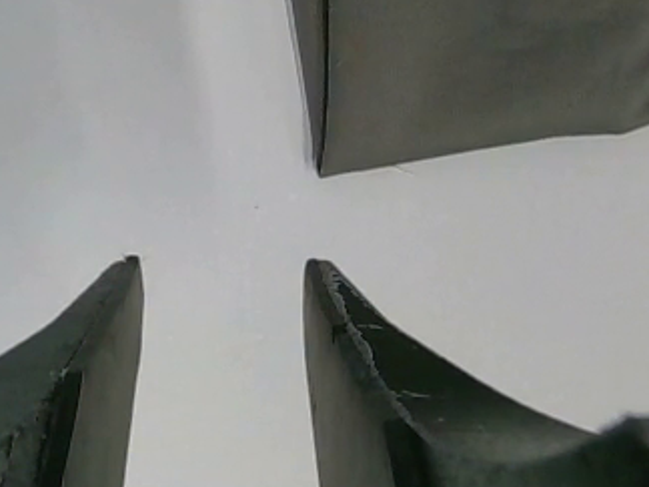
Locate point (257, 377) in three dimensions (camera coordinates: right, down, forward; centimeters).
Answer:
(-2.3, 4.5, 26.8)

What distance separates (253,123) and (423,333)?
0.10 meters

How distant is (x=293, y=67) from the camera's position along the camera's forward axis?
23.6 centimetres

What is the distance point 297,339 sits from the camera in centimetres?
26.8

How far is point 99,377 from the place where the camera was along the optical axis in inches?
3.92

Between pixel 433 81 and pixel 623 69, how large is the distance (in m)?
0.06

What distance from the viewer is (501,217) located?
0.28m

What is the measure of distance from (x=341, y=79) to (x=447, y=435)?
0.565 feet

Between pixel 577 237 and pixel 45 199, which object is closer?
pixel 45 199

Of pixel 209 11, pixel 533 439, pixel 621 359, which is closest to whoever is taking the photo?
pixel 533 439

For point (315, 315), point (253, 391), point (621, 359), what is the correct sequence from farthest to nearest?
1. point (621, 359)
2. point (253, 391)
3. point (315, 315)

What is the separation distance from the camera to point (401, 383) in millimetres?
92

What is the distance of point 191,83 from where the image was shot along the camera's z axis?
227 mm

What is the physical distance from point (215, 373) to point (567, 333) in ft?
0.44

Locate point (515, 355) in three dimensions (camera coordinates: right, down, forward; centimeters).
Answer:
(6.9, 4.1, 30.0)

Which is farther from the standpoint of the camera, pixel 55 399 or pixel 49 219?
pixel 49 219

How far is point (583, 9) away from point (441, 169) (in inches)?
2.58

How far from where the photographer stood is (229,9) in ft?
0.73

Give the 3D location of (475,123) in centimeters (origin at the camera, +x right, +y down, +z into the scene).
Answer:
(4.7, -3.8, 25.0)

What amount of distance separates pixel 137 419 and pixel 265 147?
10.0 cm

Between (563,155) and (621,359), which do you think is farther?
(621,359)

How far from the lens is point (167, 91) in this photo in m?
0.23

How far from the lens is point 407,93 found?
240 millimetres
